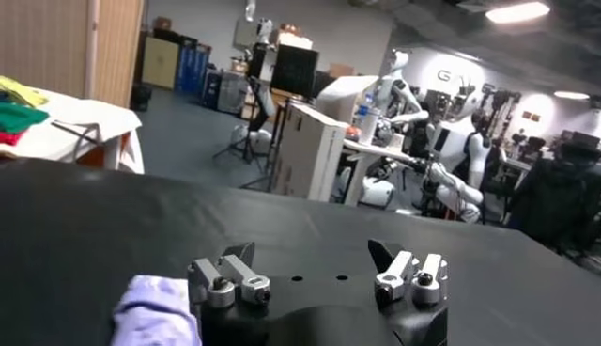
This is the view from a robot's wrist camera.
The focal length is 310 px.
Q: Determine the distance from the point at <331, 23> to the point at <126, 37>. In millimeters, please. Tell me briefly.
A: The real-world distance between the point at <331, 23> and the point at <126, 37> is approximately 5107 mm.
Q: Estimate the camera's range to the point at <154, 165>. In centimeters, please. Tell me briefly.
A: Looking through the camera, the point at <154, 165> is about 277.0 cm away.
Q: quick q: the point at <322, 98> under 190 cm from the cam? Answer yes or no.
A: no
